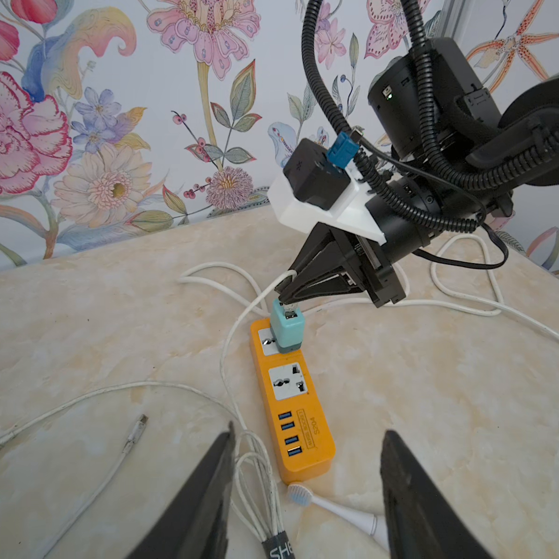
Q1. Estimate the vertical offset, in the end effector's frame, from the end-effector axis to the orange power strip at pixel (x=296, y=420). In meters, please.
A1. 0.161 m down

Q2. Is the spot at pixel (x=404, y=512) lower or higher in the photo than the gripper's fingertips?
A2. lower

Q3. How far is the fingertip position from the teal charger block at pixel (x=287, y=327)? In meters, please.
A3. ~0.221 m

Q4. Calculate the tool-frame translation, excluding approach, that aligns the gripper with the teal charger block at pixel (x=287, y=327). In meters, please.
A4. 0.022 m left, 0.100 m down

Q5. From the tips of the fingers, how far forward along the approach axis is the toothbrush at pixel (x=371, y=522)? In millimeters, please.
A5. ~86 mm

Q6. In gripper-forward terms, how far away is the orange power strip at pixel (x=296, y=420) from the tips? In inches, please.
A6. ~5.6 in

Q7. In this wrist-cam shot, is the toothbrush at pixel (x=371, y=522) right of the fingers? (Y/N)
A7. Y

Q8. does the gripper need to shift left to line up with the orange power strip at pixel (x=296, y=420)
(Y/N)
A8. Y

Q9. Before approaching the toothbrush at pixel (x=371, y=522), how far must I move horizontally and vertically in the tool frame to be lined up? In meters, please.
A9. 0.053 m right, 0.213 m down

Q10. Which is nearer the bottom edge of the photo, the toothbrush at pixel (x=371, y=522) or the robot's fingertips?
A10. the toothbrush at pixel (x=371, y=522)

